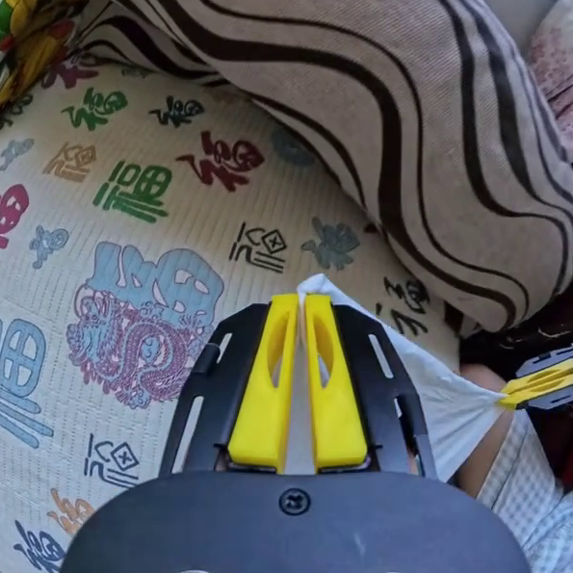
The estimated depth of the spot at pixel (528, 196) from the camera is twenty-two centimetres.
Of the two, the spot at pixel (190, 174) and the spot at pixel (472, 366), the one nearest the camera is the spot at pixel (190, 174).
In this photo, of the spot at pixel (296, 239) and the spot at pixel (206, 318), the more distant one is the spot at pixel (296, 239).
The distance from the camera to the spot at pixel (205, 303) is twenty-eight centimetres.
Judging by eye, the spot at pixel (221, 302) is twenty-nine centimetres from the camera.
A straight line from the spot at pixel (296, 239) to the spot at pixel (221, 302) would be thirteen centimetres long.
